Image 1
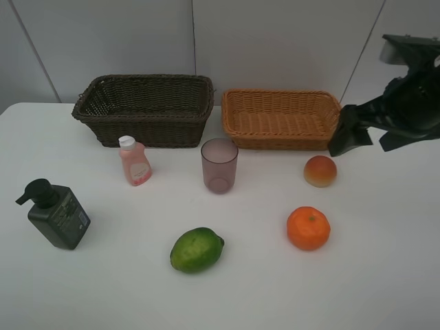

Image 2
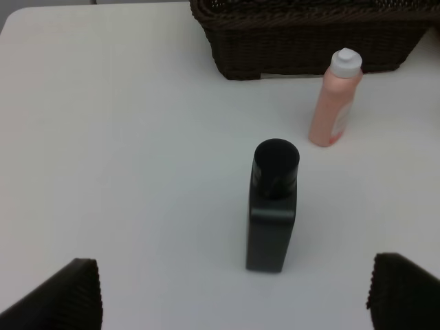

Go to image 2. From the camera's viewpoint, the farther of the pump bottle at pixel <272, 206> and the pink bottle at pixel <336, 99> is the pink bottle.
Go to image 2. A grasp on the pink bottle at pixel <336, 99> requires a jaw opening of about 33 mm.
